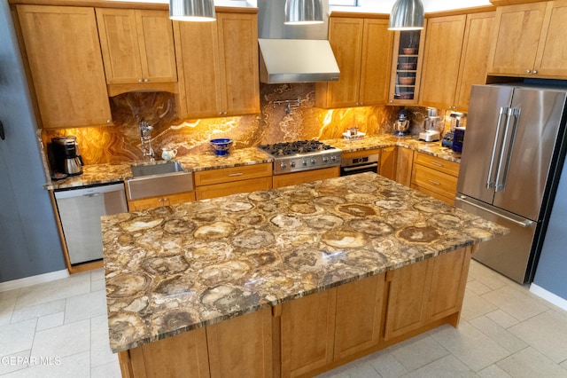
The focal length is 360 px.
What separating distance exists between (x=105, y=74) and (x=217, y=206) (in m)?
1.88

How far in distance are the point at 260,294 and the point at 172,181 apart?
235cm

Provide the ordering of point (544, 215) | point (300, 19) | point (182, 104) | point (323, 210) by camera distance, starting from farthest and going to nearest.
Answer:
point (182, 104) > point (544, 215) > point (323, 210) > point (300, 19)

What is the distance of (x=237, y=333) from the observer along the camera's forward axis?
77.0 inches

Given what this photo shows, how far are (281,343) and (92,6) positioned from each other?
10.8 feet

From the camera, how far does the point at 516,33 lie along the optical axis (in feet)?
11.1

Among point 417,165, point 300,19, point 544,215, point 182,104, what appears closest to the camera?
point 300,19

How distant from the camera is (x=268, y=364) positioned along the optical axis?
2.11 metres

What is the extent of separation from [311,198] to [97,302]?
214cm

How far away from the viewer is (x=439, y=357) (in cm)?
261

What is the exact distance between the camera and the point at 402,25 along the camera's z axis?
7.62 feet

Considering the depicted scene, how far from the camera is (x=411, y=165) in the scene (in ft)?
15.5

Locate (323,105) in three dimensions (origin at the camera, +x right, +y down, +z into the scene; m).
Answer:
(0.52, -1.09, 4.73)

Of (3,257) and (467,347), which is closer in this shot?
(467,347)

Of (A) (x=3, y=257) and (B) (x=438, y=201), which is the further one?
(A) (x=3, y=257)

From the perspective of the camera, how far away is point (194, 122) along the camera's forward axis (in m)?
4.34

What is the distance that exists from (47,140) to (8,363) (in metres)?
2.09

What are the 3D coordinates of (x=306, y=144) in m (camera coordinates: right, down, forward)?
(0.31, -0.59, 4.79)

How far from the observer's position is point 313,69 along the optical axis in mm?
4207

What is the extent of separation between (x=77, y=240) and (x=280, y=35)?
310 centimetres

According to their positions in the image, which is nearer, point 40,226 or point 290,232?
point 290,232

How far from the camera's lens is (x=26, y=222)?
339 cm

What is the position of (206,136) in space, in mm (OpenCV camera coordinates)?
(-940, -647, 4453)
